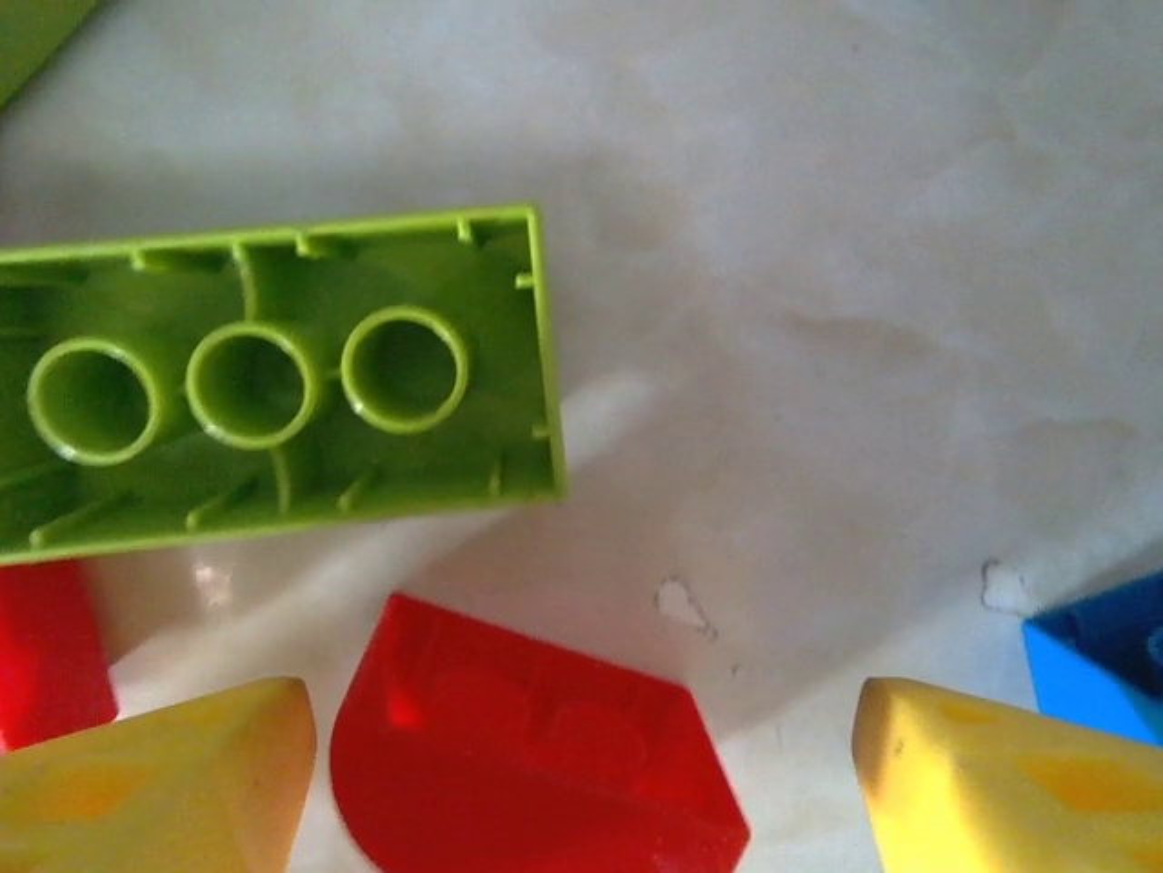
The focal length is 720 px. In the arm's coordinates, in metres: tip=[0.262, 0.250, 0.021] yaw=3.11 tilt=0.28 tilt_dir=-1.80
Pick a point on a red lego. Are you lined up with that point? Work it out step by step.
Red lego: at (547, 773)
Going straight down, the gripper lands at: (586, 714)
Gap right in the image ≈ -0.005 m
Gap up in the image ≈ 0.002 m
Image right, in the arm's axes = (cos(yaw), sin(yaw)) = (cos(3.11), sin(3.11)) = (-1.000, 0.032)
Image up, in the arm's axes = (-sin(yaw), cos(yaw)) = (-0.032, -1.000)
Move = gap right × image right + gap up × image up = -0.005 × (-1.000, 0.032) + 0.002 × (-0.032, -1.000) = (0.005, -0.002) m
Goal = tip + move = (0.262, 0.250) + (0.005, -0.002) = (0.267, 0.248) m
Distance to move = √(0.005² + (-0.002)²) = 0.005 m
Lined up (within 0.02 m)? 0.005 < 0.02, so yes
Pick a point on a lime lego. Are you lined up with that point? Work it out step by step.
Lime lego: at (275, 382)
Going straight down, the gripper lands at: (586, 714)
Gap right in the image ≈ -0.039 m
Gap up in the image ≈ 0.044 m
Image right, in the arm's axes = (cos(yaw), sin(yaw)) = (cos(3.11), sin(3.11)) = (-1.000, 0.032)
Image up, in the arm's axes = (-sin(yaw), cos(yaw)) = (-0.032, -1.000)
Move = gap right × image right + gap up × image up = -0.039 × (-1.000, 0.032) + 0.044 × (-0.032, -1.000) = (0.038, -0.045) m
Goal = tip + move = (0.262, 0.250) + (0.038, -0.045) = (0.300, 0.205) m
Distance to move = √(0.038² + (-0.045)²) = 0.059 m
Lined up (within 0.02 m)? 0.059 ≥ 0.02, so no
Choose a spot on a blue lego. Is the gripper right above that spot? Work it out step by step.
Blue lego: at (1100, 664)
Going straight down, the gripper lands at: (586, 714)
Gap right in the image ≈ 0.073 m
Gap up in the image ≈ 0.003 m
Image right, in the arm's axes = (cos(yaw), sin(yaw)) = (cos(3.11), sin(3.11)) = (-1.000, 0.032)
Image up, in the arm's axes = (-sin(yaw), cos(yaw)) = (-0.032, -1.000)
Move = gap right × image right + gap up × image up = 0.073 × (-1.000, 0.032) + 0.003 × (-0.032, -1.000) = (-0.073, -0.001) m
Goal = tip + move = (0.262, 0.250) + (-0.073, -0.001) = (0.189, 0.249) m
Distance to move = √((-0.073)² + (-0.001)²) = 0.073 m
Lined up (within 0.02 m)? 0.073 ≥ 0.02, so no
